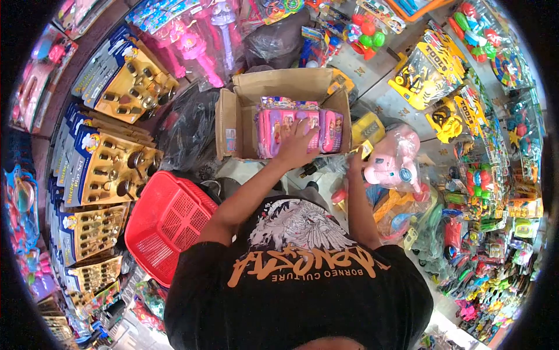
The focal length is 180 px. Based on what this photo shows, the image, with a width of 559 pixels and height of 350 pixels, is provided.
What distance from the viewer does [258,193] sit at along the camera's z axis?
1.444 feet

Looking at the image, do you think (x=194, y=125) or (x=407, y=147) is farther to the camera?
(x=194, y=125)

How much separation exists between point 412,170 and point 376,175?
0.276m

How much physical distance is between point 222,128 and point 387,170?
0.904m

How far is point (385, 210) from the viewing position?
41.67 inches

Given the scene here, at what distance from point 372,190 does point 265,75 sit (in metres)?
1.025

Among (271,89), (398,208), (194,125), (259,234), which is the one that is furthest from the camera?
(398,208)

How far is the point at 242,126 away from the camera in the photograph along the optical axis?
0.813m

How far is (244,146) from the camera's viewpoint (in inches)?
32.31

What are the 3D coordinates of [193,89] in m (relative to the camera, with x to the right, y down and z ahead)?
(-0.515, -0.511, 0.886)

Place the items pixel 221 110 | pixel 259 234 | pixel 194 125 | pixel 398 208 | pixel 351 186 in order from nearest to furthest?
pixel 259 234 → pixel 351 186 → pixel 221 110 → pixel 194 125 → pixel 398 208

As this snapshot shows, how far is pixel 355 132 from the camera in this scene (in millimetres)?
1118

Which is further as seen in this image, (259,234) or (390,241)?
(390,241)

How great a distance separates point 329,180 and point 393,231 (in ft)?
2.238

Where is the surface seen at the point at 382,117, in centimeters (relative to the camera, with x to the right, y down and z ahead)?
(85.4, -49.1, 127.5)

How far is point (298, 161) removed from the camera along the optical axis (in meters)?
0.493

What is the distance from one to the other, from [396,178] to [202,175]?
1331 millimetres

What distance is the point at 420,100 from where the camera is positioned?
51.2 centimetres

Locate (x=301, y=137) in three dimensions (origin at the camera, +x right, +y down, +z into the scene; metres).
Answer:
(0.060, -0.109, 0.504)

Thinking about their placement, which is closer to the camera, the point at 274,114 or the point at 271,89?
the point at 274,114

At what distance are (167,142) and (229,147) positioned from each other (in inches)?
18.59

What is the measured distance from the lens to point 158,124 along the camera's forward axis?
86.8 centimetres

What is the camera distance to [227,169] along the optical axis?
135.6cm
